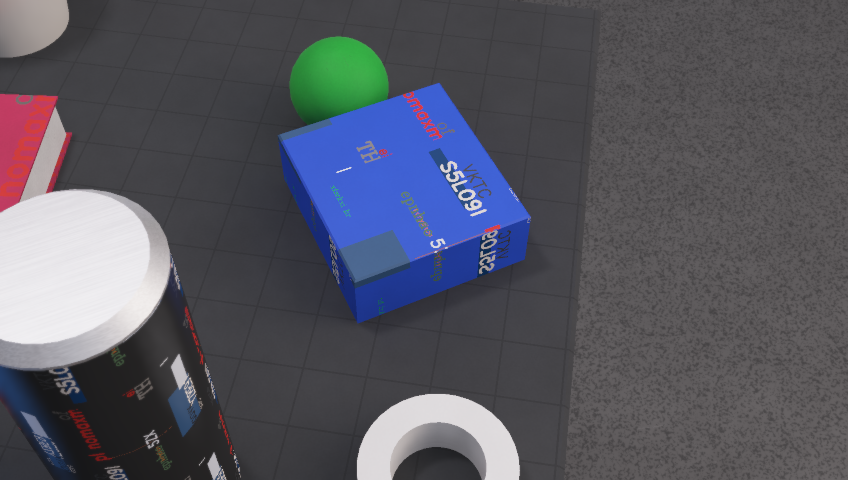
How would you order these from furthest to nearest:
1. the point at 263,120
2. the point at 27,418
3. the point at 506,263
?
1. the point at 263,120
2. the point at 506,263
3. the point at 27,418

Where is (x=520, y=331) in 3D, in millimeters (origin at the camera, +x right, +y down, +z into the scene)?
(37, 35, 387)

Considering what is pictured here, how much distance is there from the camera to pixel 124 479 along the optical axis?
0.276 meters

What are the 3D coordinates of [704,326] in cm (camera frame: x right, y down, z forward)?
(33.0, 10.2, 118.5)

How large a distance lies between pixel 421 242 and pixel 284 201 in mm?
78

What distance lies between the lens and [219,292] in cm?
39.7

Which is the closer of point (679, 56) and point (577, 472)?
point (577, 472)

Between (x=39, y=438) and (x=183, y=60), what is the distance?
258 millimetres

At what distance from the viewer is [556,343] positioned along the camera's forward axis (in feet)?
1.261

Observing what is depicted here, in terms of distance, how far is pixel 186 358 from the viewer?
265 millimetres

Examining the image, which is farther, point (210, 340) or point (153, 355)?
point (210, 340)

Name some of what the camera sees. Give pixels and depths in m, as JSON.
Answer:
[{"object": "box", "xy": [402, 200], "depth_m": 0.389}]

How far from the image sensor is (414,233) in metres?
0.380

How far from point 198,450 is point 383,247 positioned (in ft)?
0.372

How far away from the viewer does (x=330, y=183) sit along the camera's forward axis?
394 mm

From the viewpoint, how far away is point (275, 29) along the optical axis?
49.2 centimetres

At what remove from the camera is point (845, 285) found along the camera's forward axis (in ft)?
4.010

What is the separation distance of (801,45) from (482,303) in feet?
4.106
